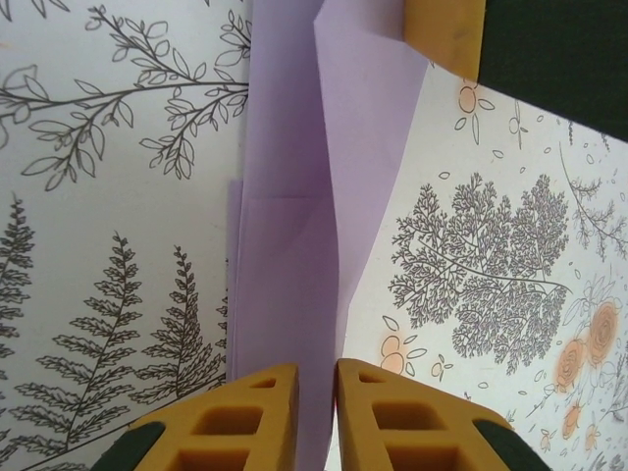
Forward distance along the approach axis, fingertips to the paper located at (x=294, y=245)? I need it in meters.
Approximately 0.019 m.
How far to the side of the end effector does the paper located at (x=294, y=245) lie? I need it in meters.
Left by 0.006 m.
What vertical jog, in the gripper frame, puts the fingertips in line with the paper located at (x=294, y=245)? I need it in meters.
Up by 0.027 m.
